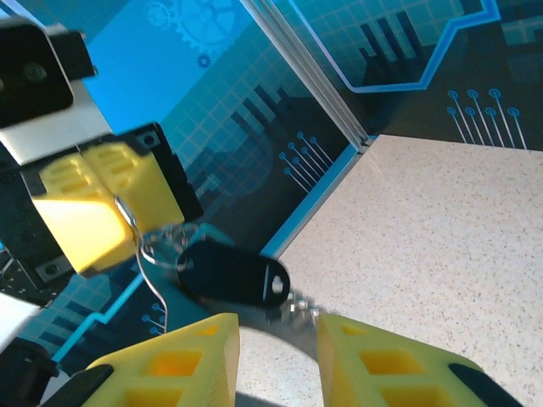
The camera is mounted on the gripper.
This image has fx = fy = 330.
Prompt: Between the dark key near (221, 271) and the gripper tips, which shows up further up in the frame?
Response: In the frame, the dark key near (221, 271) appears further up.

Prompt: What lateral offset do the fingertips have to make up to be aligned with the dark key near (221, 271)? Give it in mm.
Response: I'd say 21 millimeters to the left.

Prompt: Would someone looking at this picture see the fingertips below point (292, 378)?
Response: No.

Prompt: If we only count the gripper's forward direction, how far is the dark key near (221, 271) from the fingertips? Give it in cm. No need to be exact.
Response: Around 3 centimeters forward.

